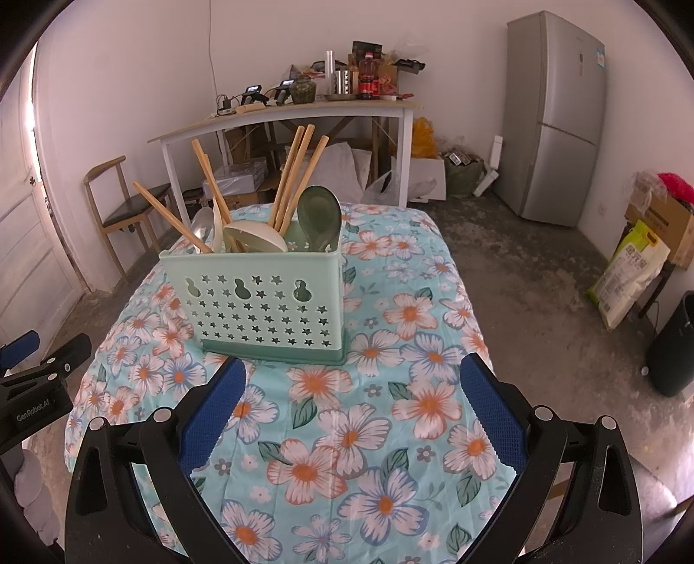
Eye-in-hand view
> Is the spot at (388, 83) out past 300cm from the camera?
Nope
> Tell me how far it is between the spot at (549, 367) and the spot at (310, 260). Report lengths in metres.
Roughly 1.005m in a straight line.
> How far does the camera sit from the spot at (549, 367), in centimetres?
It's about 77.2cm away.
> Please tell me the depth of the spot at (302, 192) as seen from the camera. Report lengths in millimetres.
Roughly 235mm from the viewpoint.
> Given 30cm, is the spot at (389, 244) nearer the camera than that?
Nope
